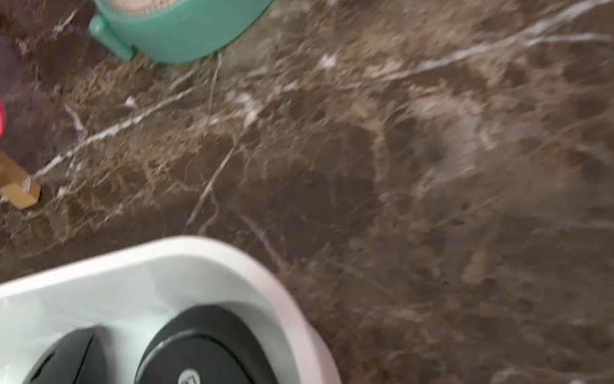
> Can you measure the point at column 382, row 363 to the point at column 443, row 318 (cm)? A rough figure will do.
3 cm
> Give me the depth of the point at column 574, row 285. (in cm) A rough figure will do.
17 cm
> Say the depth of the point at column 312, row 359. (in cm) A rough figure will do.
14 cm
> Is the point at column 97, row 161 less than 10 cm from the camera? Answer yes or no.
no
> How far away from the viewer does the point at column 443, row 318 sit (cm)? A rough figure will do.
18 cm
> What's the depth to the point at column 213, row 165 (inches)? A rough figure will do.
9 in
